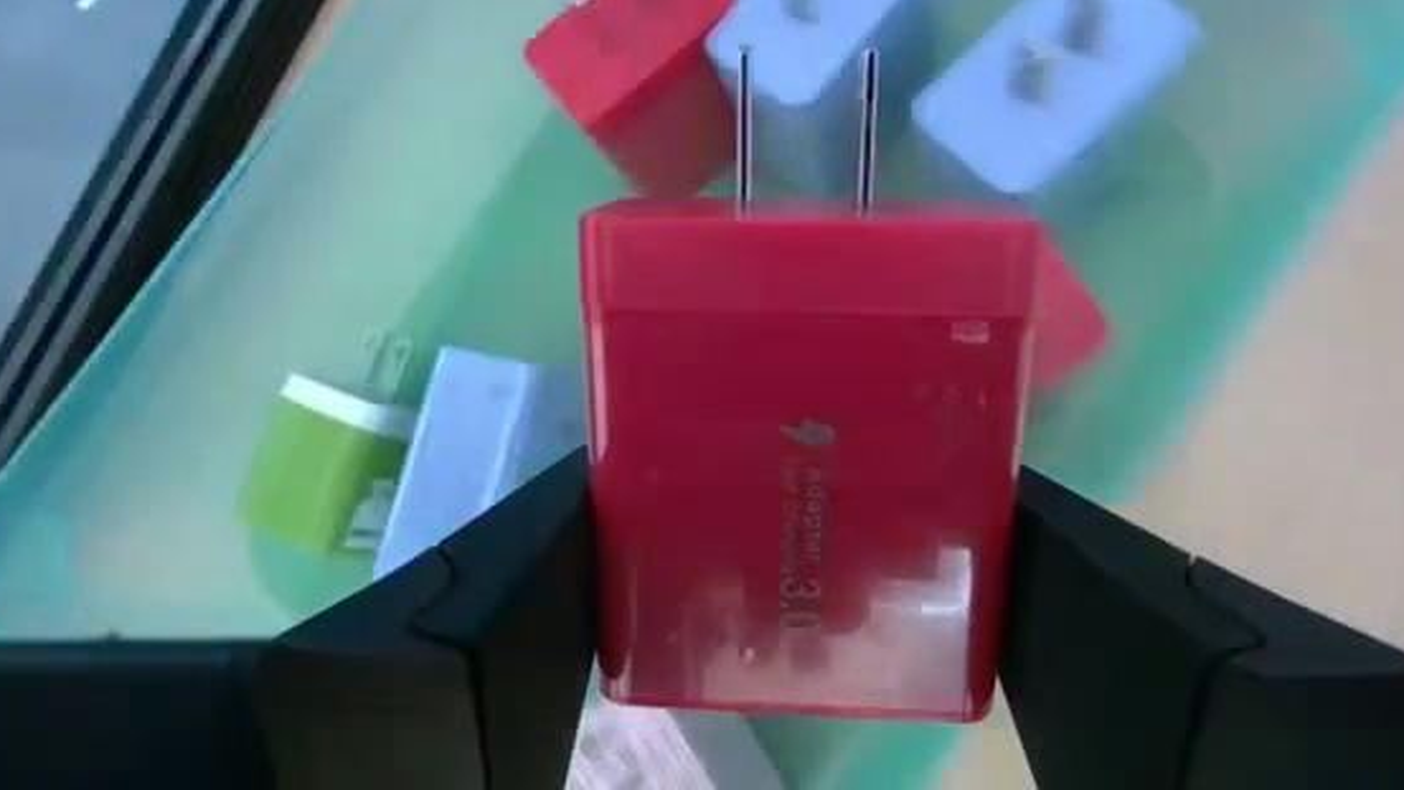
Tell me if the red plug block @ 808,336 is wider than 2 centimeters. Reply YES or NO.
YES
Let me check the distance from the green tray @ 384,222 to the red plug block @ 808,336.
approximately 205 millimeters
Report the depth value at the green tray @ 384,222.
approximately 250 millimeters
